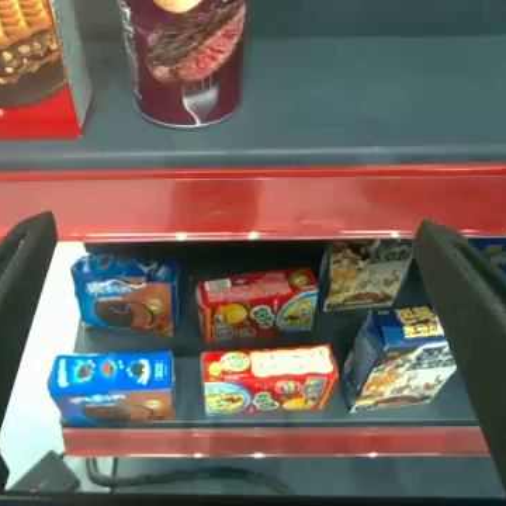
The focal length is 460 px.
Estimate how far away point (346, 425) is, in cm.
51.9
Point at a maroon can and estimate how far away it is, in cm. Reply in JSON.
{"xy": [184, 34], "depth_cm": 21.8}
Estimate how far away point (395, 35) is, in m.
0.32
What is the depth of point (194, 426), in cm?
51.8
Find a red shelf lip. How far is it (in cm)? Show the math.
Pixel: (489, 198)
Opposite edges: (253, 168), (254, 237)
Size in the image = √((254 - 253)² + (237 - 168)²) = 69 px
Actual size ≈ 3.6 cm
Distance from the camera = focal length × actual size / size in the image = 460 × 3.6 / 69 = 24.0 cm
